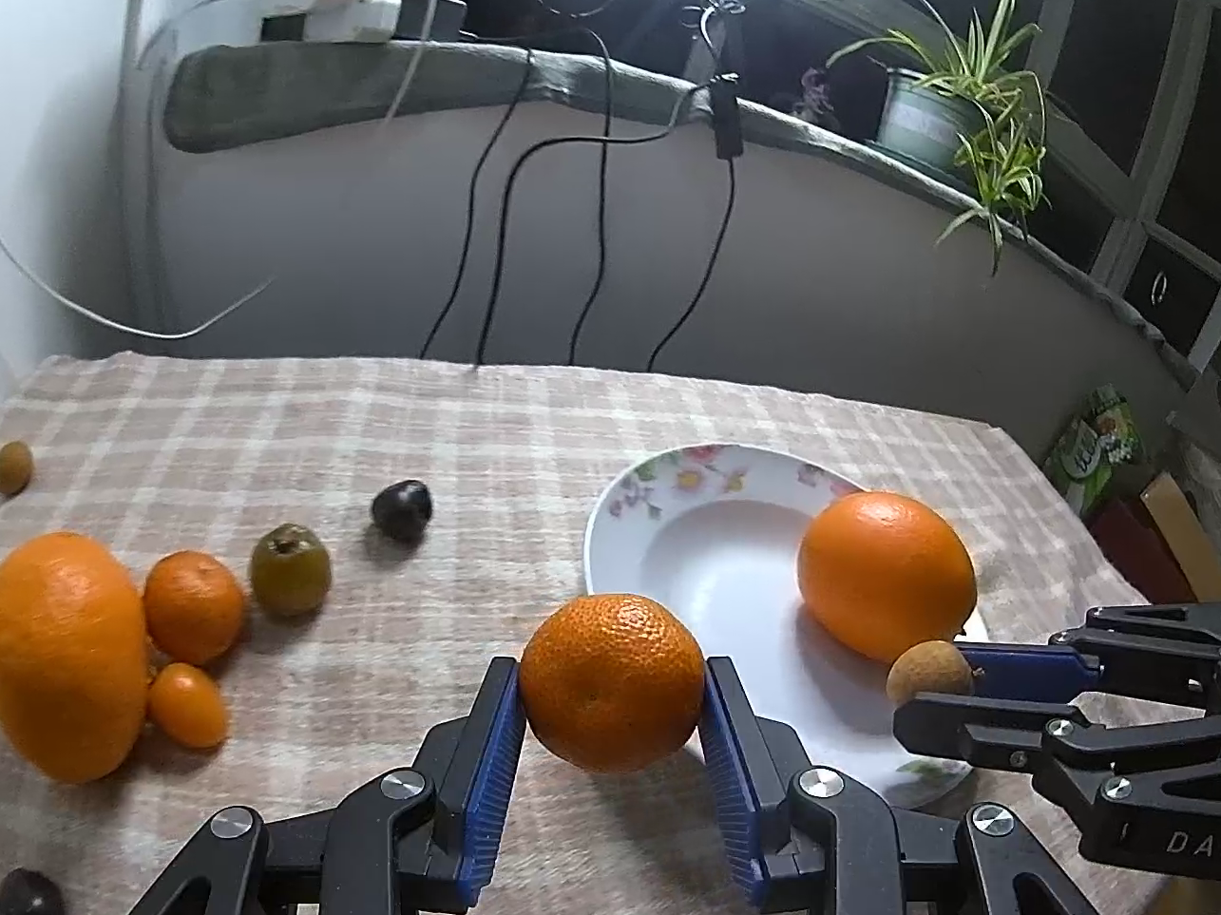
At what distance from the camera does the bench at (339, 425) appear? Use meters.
0.268 m.
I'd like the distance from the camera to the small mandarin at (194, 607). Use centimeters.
It's about 15.1 cm away.
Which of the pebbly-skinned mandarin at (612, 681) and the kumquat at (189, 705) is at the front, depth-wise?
The pebbly-skinned mandarin sits closer.
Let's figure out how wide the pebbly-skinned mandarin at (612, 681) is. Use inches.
It's about 1.4 in across.
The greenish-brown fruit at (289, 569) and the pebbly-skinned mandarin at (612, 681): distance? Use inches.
About 5.3 in apart.
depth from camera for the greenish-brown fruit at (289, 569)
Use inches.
Somewhere near 7.0 in.
